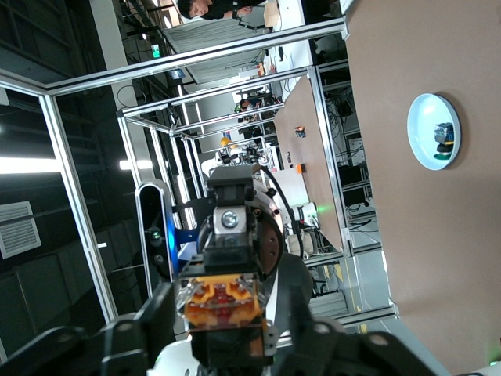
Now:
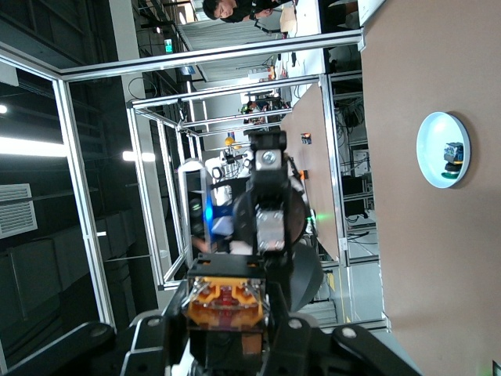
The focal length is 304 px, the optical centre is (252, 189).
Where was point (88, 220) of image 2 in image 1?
[88, 233]
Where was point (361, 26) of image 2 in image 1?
[343, 14]
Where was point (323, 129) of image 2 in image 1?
[316, 121]
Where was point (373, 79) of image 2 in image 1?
[359, 67]
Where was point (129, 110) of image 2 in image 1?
[120, 119]
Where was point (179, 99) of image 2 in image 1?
[169, 103]
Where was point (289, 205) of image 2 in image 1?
moved
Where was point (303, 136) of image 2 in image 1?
[297, 130]
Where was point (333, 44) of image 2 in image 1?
[316, 34]
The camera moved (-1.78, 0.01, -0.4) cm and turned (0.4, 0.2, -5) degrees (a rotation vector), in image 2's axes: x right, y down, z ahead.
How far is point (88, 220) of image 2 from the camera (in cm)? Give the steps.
Match in image 1: (88, 233)
Lens distortion: small
With the camera's turn undone = (88, 233) rotated by (-0.4, -0.2, 5) degrees = (83, 221)
Disparity in x = 83 − 88 = -5 px, too small to triangulate
Depth by eye ≈ 121.4 cm
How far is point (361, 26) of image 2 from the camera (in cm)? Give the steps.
Match in image 1: (343, 14)
Lens distortion: small
With the camera's turn undone = (343, 14) rotated by (-0.4, -0.2, 5) degrees = (356, 25)
Disparity in x = 356 − 361 = -5 px, too small to triangulate
Depth by eye ≈ 113.3 cm
